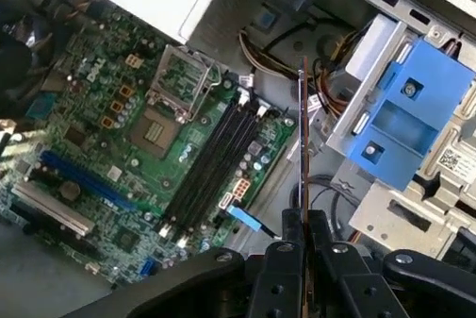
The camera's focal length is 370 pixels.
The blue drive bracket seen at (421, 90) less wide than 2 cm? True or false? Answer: false
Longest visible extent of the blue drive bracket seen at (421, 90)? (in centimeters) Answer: 8.2 cm
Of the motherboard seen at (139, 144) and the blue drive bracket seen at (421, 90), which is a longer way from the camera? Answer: the motherboard
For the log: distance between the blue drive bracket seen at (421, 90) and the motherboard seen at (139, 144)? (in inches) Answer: 11.0 in
